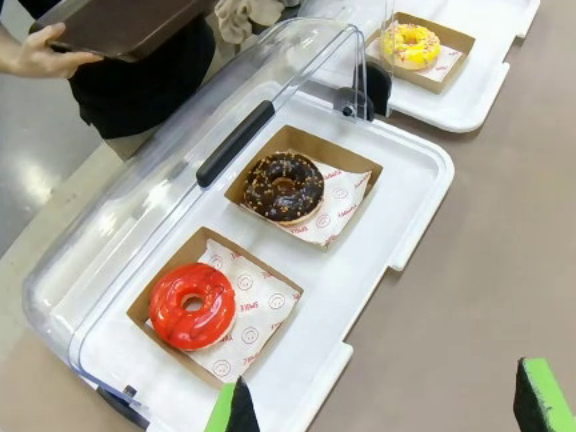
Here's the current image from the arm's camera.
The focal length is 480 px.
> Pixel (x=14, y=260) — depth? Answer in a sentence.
Pixel (x=14, y=260) has a depth from the camera of 141.1 cm.
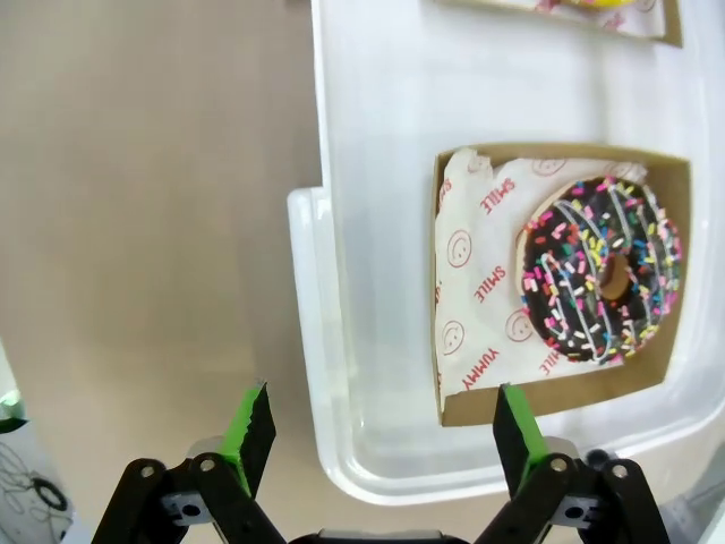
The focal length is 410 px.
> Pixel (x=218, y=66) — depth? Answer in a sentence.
Pixel (x=218, y=66) has a depth from the camera of 17.5 cm.
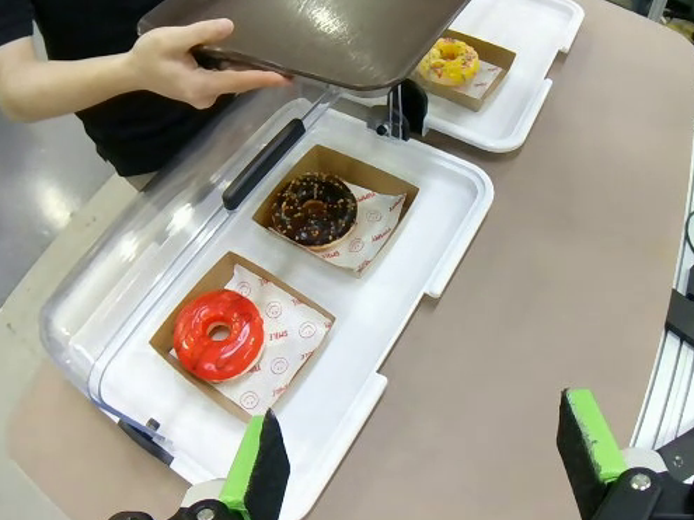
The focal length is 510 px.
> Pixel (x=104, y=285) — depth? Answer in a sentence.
Pixel (x=104, y=285) has a depth from the camera of 50.9 cm.
